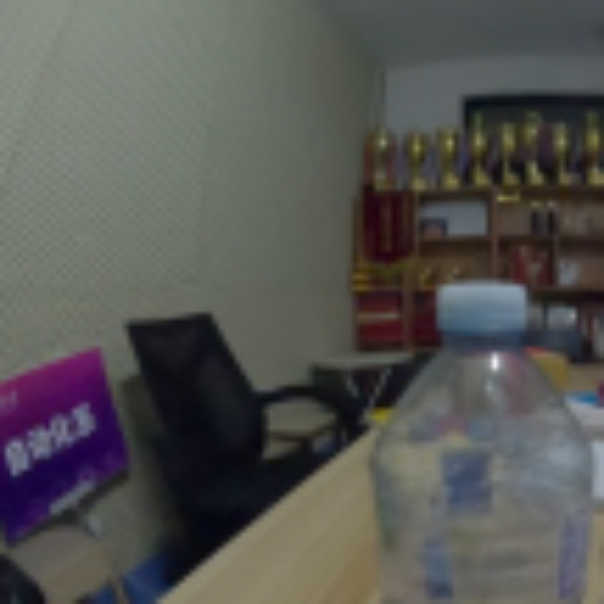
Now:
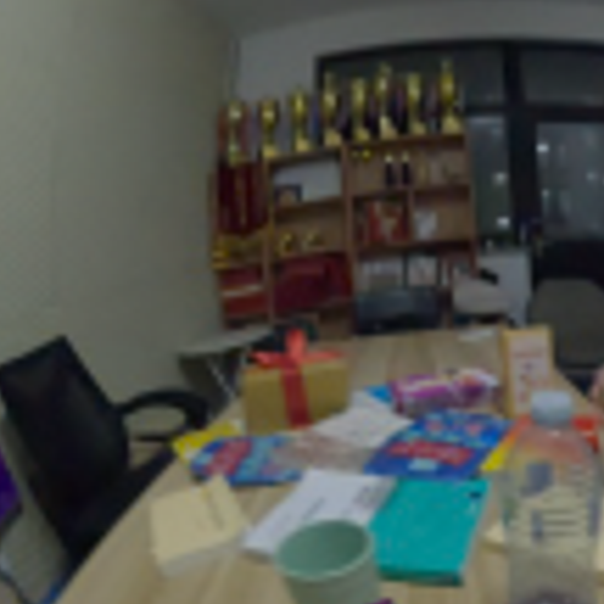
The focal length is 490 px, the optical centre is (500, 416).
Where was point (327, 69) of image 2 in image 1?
[474, 111]
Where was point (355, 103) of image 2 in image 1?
[504, 146]
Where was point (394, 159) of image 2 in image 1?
[540, 205]
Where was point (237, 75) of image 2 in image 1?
[383, 105]
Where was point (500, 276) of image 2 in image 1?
out of view
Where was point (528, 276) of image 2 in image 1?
out of view
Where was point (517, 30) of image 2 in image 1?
out of view
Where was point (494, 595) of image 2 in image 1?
out of view
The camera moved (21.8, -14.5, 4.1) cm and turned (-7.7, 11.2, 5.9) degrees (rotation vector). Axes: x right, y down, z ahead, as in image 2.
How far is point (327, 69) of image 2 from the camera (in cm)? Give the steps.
Match in image 1: (474, 111)
Lens distortion: too large to triangulate
Depth ~ 272.6 cm
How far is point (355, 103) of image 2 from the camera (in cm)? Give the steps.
Match in image 1: (504, 146)
Lens distortion: too large to triangulate
Depth ~ 268.5 cm
